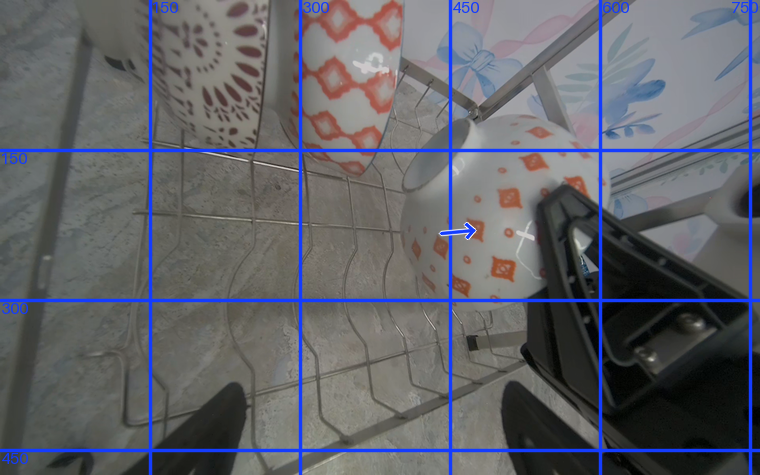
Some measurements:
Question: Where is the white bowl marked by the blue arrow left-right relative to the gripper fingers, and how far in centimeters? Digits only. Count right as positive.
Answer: 4.6

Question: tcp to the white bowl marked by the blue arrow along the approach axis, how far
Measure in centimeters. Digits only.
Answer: 4.7

